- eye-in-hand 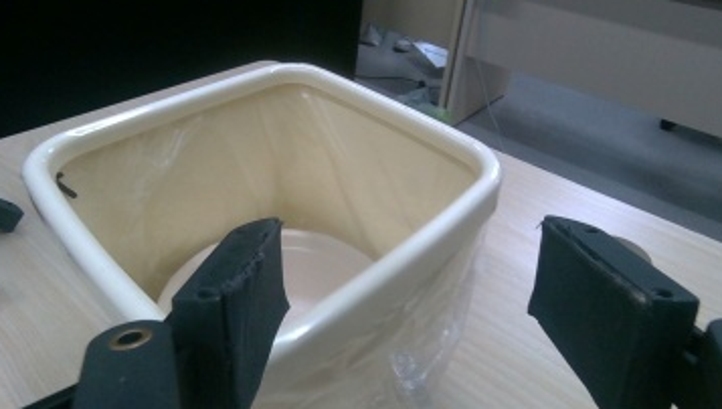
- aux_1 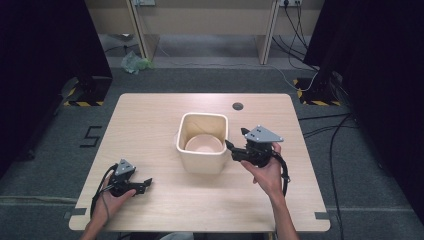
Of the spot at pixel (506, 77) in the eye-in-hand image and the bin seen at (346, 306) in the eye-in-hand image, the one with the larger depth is the spot at pixel (506, 77) in the eye-in-hand image.
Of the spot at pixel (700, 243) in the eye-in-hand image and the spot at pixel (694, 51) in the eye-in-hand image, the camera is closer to the spot at pixel (700, 243) in the eye-in-hand image.
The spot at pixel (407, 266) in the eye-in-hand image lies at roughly 15 cm from the camera.
